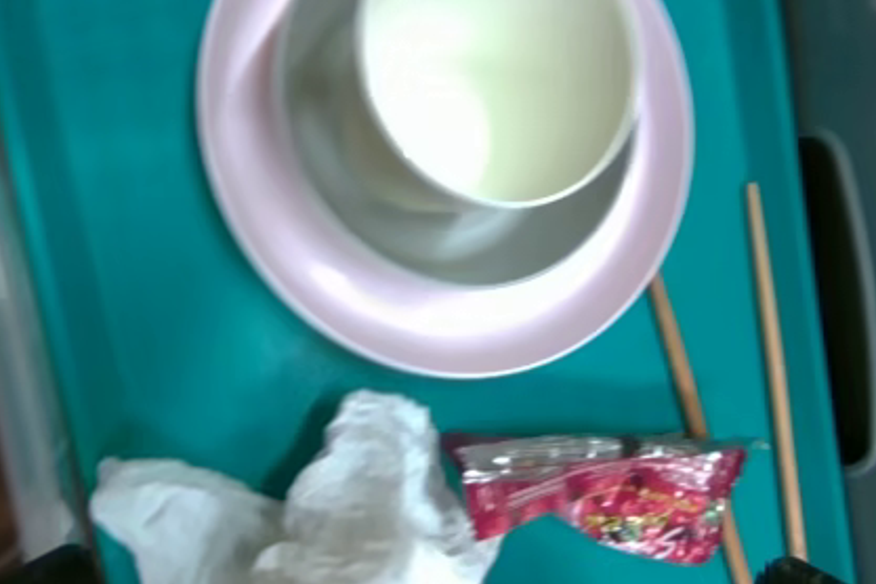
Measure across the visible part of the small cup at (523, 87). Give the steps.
Real size ≈ 7.5 cm
Opposite edges: (349, 87), (635, 87)
Size in the image = 635 - 349 = 286 px
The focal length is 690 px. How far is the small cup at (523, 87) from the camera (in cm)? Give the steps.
Depth = focal length * real size / size in the image = 690 * 7.5 / 286 = 18.1 cm
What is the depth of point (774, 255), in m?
0.307
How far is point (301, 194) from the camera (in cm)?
24.3
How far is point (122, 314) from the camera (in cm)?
23.3
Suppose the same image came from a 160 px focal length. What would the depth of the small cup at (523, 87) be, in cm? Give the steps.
Depth = focal length * real size / size in the image = 160 * 7.5 / 286 = 4.2 cm
